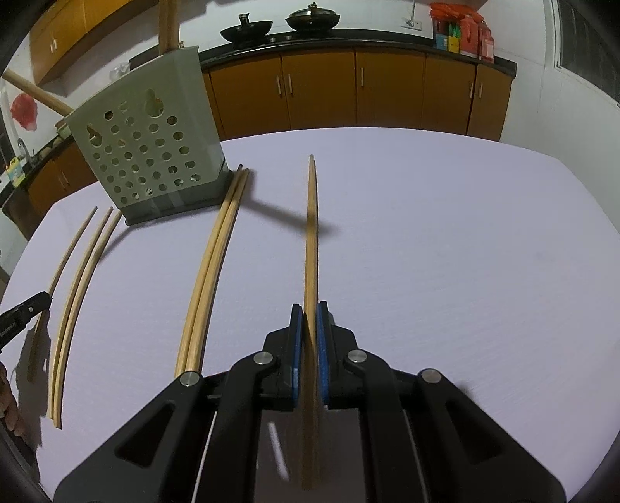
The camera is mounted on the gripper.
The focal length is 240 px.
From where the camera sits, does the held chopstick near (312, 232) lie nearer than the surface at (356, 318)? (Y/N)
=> N.
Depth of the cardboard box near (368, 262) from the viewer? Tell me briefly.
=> I can't spot any cardboard box.
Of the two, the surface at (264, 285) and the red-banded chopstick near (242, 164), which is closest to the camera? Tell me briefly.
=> I don't see a red-banded chopstick.
